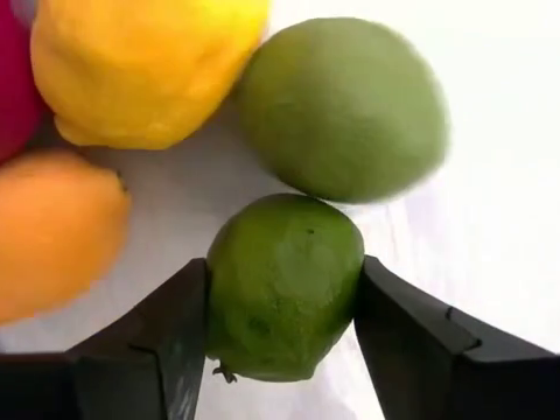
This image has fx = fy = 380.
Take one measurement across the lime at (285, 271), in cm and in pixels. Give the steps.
True span ≈ 4.9 cm
Edges: (284, 382), (286, 194)
Apparent span = √((286 − 284)² + (382 − 194)²) = 188 px
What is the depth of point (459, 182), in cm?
14.6
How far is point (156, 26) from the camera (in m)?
0.09
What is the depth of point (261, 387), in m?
0.18
